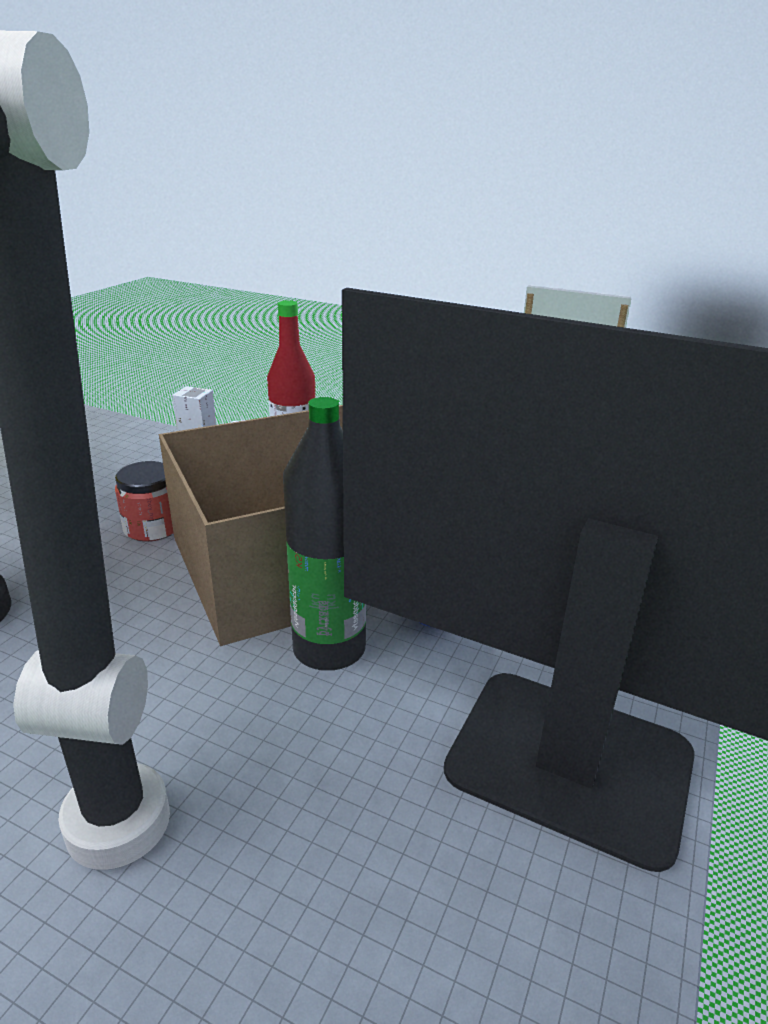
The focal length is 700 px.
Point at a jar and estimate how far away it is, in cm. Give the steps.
Location: (144, 501)
Opposite edges: (136, 463), (148, 541)
Apparent size = sqrt((148 - 136)^2 + (541 - 463)^2) = 79 px
True size ≈ 11.6 cm
Depth = focal length * true size / apparent size = 700 * 11.6 / 79 = 102.8 cm
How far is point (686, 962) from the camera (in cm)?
54.2
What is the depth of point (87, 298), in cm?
592.3
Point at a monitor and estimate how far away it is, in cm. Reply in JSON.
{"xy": [505, 514], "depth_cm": 60.5}
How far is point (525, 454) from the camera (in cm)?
57.1
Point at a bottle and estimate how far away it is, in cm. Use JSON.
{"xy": [320, 547], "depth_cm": 72.3}
